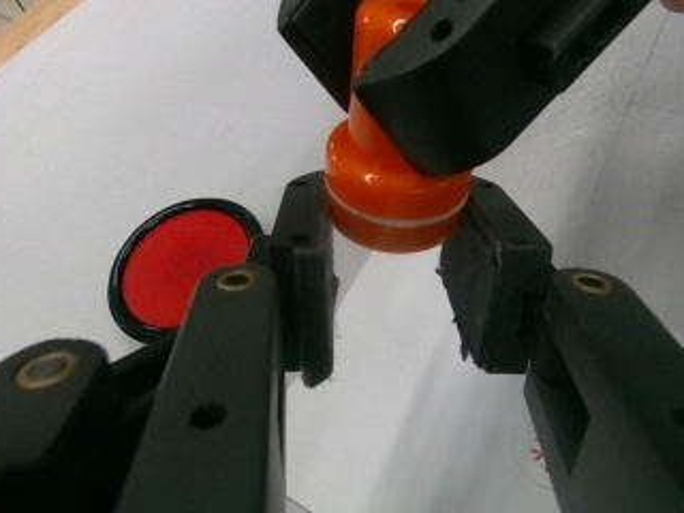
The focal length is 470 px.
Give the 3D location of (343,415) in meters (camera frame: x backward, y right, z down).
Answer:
(-0.161, 0.000, 0.055)

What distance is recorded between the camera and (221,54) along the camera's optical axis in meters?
0.288

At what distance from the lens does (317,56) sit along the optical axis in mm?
74

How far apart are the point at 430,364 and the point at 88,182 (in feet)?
0.667

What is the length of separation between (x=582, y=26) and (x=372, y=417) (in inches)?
5.25

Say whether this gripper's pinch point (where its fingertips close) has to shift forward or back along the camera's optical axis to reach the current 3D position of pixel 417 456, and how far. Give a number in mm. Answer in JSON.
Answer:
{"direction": "forward", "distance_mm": 42}

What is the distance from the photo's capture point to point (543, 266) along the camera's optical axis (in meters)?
0.078

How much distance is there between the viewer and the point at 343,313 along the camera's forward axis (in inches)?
7.13

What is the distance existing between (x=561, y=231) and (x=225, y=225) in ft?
0.452

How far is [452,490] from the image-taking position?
142 mm

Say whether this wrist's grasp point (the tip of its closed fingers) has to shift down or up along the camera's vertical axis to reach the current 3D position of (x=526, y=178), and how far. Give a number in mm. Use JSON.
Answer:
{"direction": "up", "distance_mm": 29}

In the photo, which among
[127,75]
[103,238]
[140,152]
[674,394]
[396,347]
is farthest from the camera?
[127,75]

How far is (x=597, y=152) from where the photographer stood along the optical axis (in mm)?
196

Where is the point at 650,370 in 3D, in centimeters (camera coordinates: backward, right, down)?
(-5.6, 3.9, 1.4)

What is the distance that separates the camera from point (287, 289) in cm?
7.4

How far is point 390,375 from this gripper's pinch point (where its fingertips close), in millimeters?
75

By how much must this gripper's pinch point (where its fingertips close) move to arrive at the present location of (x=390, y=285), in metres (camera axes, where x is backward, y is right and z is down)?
(-0.076, 0.011, 0.016)

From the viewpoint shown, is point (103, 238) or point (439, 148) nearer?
point (439, 148)

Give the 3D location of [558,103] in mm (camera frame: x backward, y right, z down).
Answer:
(-214, 102, -72)

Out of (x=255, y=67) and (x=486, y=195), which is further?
(x=255, y=67)

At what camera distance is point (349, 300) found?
0.183 meters

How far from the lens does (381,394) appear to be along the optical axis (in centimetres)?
16.2

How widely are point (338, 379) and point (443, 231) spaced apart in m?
0.103

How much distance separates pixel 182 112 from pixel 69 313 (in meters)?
0.125

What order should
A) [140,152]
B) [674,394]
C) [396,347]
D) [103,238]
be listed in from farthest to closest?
1. [140,152]
2. [103,238]
3. [396,347]
4. [674,394]

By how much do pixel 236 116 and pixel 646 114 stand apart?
0.660ft

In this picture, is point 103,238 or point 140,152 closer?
point 103,238
